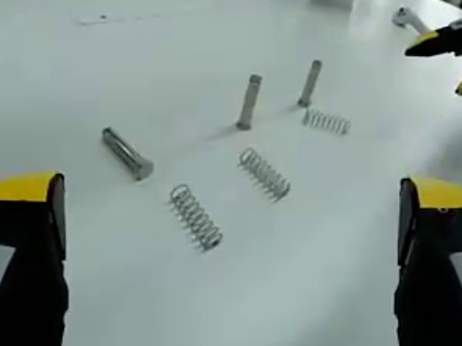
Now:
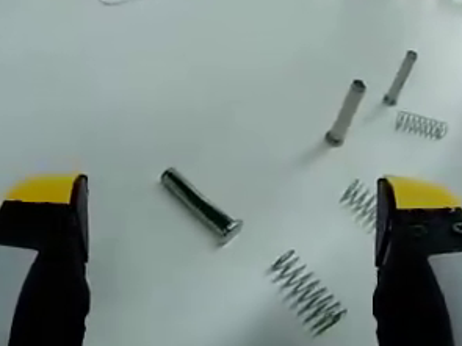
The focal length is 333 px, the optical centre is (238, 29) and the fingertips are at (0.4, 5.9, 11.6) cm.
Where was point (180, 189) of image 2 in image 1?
[115, 142]
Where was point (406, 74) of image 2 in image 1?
[314, 80]
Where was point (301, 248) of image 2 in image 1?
[193, 187]
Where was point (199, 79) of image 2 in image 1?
[147, 80]
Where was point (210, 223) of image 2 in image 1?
[132, 164]
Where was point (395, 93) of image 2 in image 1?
[307, 96]
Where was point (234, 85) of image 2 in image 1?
[173, 86]
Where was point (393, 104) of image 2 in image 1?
[306, 105]
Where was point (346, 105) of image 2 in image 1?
[247, 98]
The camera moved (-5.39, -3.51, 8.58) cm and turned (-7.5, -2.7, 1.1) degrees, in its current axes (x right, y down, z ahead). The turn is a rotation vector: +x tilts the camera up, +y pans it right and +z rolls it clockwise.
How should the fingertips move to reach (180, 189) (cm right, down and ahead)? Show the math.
Match in image 1: (115, 142)
Lens distortion: noticeable, but triangulation still works here
With the camera's turn undone = (115, 142) rotated by (7.5, 2.7, -1.1) degrees = (138, 96)
Shift in y = 96 - 189 = -93 px
Pixels from centre = 96 - 29 = 67 px
Depth = (focal length × move down - pixels from centre × move ahead) / shift = (333 × (-3.51) - 67 × 8.58) / (-93) = (-1168.83 - 574.86) / (-93) = -1743.69 / (-93) = 18.7 cm
Right of the camera ≈ -3.5 cm
Down from the camera ≈ 10.0 cm
From the fingertips = (right, down, depth) - fingertips = (-3.5, 10.0, 18.7) - (0.4, 5.9, 11.6) = (-3.9, 4.1, 7.1) cm
Between the fingers? no
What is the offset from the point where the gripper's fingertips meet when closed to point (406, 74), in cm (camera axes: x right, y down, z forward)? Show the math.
Match in image 1: (314, 80)
Lens distortion: too large to triangulate
Depth by eye ≈ 28.7 cm
Right of the camera ≈ 16.1 cm
Down from the camera ≈ 4.3 cm
From the fingertips = (right, down, depth) - fingertips = (16.1, 4.3, 28.7) - (0.4, 5.9, 11.6) = (15.7, -1.6, 17.1) cm
Between the fingers? no
